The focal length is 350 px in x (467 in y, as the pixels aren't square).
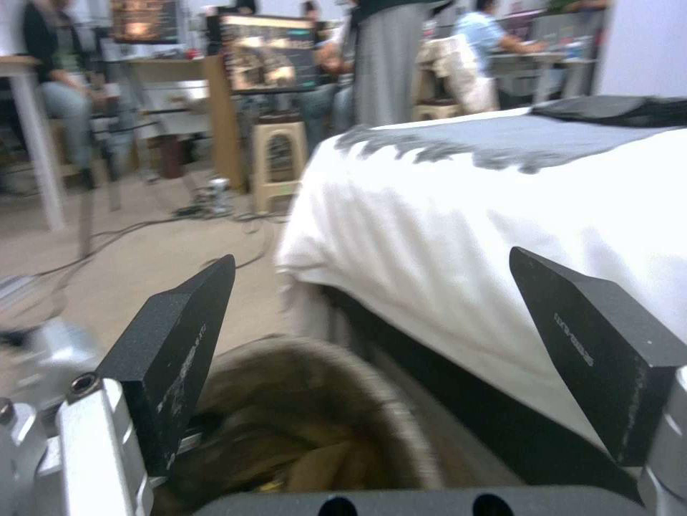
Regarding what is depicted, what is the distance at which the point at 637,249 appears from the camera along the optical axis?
330mm

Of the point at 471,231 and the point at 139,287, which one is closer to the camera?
the point at 471,231

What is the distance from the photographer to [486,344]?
1.520 ft

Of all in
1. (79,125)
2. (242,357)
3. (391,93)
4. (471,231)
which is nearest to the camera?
(242,357)

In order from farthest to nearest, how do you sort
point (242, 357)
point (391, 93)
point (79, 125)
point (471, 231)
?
point (79, 125) → point (391, 93) → point (471, 231) → point (242, 357)

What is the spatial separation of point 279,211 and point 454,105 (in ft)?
4.00

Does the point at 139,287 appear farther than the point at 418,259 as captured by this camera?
Yes

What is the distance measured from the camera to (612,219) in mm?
352

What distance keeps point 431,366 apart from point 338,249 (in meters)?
0.26

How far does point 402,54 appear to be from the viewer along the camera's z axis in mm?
1159

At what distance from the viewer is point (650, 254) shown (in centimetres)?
32.2

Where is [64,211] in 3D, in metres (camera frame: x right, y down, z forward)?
(-1.568, -0.207, 1.950)

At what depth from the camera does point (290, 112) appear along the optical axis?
1.97 m

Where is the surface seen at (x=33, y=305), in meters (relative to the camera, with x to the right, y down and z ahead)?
(-1.104, 0.121, 1.239)

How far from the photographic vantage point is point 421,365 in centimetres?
68.0

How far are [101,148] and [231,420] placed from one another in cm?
243.7

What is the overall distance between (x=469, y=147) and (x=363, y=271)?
25.2cm

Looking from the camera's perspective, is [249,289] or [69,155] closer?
[249,289]

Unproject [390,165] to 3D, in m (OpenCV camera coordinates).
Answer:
(0.081, -0.123, 0.613)

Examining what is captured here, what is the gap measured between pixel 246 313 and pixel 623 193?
1.07 meters

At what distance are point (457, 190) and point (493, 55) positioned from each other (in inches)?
84.66

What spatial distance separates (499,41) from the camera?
2.24m

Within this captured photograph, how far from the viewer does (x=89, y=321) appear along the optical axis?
3.792 ft
